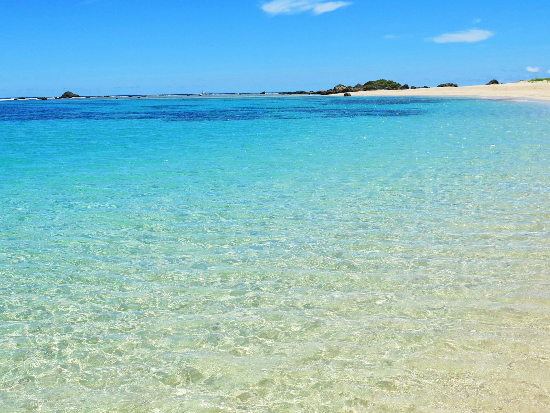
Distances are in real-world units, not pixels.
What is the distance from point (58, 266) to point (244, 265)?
280 centimetres

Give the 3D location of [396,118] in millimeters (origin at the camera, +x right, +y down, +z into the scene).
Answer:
(11155, -8140, 43580)

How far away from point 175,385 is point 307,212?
6.26 metres

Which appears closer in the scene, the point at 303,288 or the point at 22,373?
the point at 22,373

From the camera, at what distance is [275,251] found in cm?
748

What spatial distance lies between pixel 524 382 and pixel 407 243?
3783 millimetres

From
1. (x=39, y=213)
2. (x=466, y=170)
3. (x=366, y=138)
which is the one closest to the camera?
(x=39, y=213)

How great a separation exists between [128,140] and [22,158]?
9.08m

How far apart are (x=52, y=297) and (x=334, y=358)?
3.65 meters

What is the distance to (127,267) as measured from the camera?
685cm

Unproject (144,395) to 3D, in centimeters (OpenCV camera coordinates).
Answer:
(-111, 160, 397)

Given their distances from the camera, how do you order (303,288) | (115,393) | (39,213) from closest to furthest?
(115,393)
(303,288)
(39,213)

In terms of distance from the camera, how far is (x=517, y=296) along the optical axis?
5.75 metres

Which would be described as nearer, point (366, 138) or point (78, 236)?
point (78, 236)

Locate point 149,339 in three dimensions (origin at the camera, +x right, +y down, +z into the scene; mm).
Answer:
(-1318, 1388, 4873)

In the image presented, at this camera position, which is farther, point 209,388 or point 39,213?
point 39,213

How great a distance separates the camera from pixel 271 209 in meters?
10.3

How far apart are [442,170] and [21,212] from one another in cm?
1199

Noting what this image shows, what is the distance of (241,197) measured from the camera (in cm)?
1150

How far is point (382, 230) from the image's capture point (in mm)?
8525

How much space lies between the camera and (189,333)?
500cm

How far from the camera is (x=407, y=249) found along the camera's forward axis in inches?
295

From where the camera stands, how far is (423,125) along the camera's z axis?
3459 cm
